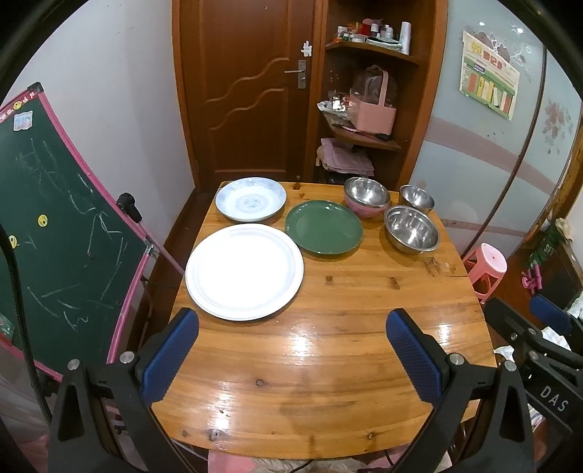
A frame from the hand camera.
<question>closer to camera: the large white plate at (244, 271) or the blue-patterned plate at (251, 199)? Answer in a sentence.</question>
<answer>Of the blue-patterned plate at (251, 199) and the large white plate at (244, 271), the one nearer the lens is the large white plate.</answer>
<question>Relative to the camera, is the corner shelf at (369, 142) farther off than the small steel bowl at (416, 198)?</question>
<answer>yes</answer>
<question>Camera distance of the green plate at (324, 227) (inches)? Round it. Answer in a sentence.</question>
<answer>The estimated depth of the green plate at (324, 227) from the camera is 20 inches.</answer>
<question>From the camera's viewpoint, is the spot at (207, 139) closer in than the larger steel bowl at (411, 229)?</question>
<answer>no</answer>
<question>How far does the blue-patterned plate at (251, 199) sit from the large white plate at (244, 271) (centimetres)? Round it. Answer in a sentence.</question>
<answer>Measured in 3D, the distance from the large white plate at (244, 271) to the blue-patterned plate at (251, 199) is 23 centimetres.</answer>
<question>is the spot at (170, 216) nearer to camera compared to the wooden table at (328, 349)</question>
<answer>no</answer>
